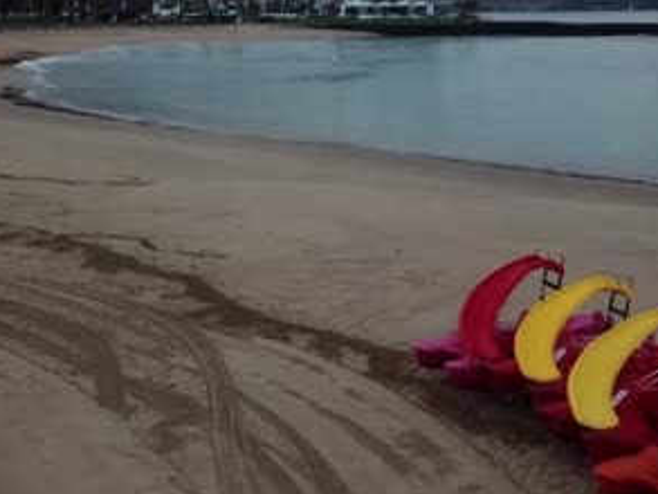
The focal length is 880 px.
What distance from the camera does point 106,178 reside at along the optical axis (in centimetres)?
2246

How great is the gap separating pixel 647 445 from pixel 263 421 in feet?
12.7

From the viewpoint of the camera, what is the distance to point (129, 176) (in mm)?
22921

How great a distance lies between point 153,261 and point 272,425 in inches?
261

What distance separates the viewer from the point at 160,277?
14229 millimetres

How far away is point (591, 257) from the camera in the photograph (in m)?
15.8

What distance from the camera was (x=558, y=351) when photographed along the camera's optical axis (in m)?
9.51

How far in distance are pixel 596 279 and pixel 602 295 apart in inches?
175

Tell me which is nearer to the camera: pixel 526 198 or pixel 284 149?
pixel 526 198

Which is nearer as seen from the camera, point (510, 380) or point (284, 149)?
point (510, 380)

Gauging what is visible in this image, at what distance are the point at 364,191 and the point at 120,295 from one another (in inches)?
368

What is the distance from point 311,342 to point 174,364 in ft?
5.92

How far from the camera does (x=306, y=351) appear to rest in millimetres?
11137

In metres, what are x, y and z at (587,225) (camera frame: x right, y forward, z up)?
(5.47, 18.43, 0.45)

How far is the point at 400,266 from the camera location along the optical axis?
1475 cm

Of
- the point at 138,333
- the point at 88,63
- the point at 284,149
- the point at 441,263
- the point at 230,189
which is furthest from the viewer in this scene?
the point at 88,63

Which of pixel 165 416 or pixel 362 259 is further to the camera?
pixel 362 259

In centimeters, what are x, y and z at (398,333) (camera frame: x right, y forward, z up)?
(94, 1184, -117)

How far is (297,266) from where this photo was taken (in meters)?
14.8

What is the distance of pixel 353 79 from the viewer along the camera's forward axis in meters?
69.5

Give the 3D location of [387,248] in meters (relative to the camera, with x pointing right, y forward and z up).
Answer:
(1.06, 15.84, -0.02)

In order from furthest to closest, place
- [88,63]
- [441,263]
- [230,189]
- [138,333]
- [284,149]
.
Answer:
[88,63]
[284,149]
[230,189]
[441,263]
[138,333]

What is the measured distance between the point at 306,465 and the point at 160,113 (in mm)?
38133
